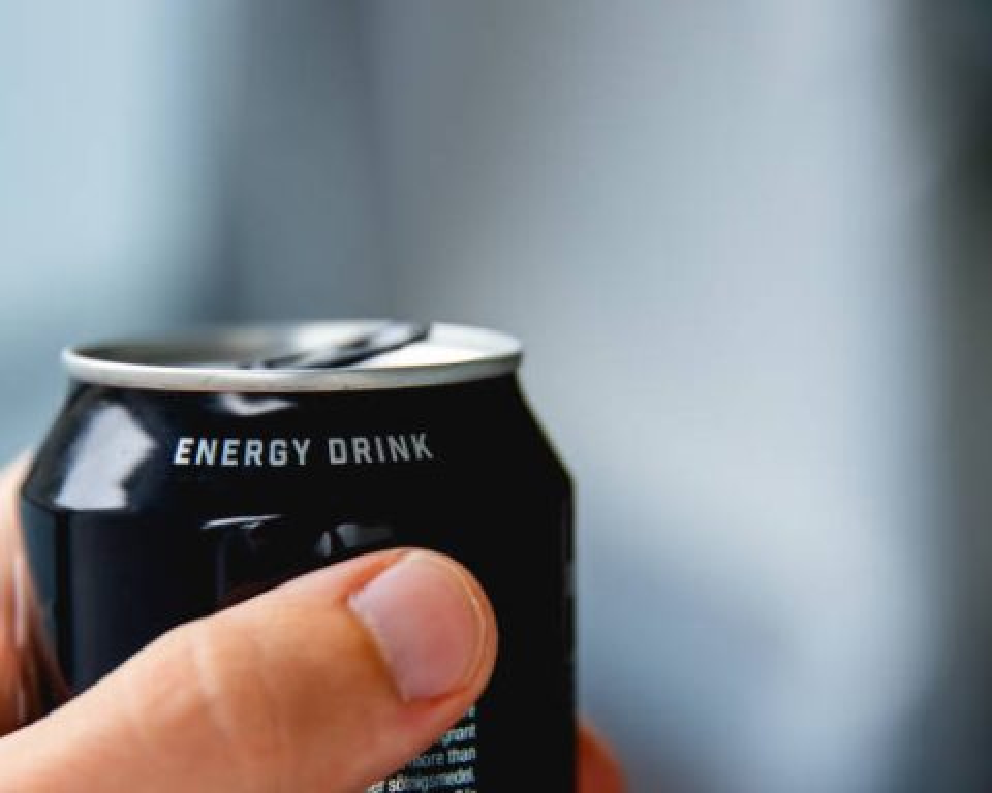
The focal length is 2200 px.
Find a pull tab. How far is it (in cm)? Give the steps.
Position in the image: (348, 350)
Edges: (246, 366), (428, 329)
Apparent size = sqrt((428 - 246)**2 + (366 - 329)**2) = 186 px
Real size ~ 2.2 cm
Distance = focal length * real size / apparent size = 2200 * 2.2 / 186 = 26.0 cm
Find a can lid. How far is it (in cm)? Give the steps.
Position in the image: (298, 358)
Edges: (67, 366), (517, 350)
Apparent size = sqrt((517 - 67)**2 + (366 - 350)**2) = 450 px
Real size ~ 5.3 cm
Distance = focal length * real size / apparent size = 2200 * 5.3 / 450 = 25.9 cm
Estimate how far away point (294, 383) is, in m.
0.23
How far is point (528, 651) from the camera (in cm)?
24.0
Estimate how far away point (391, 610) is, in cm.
22.1
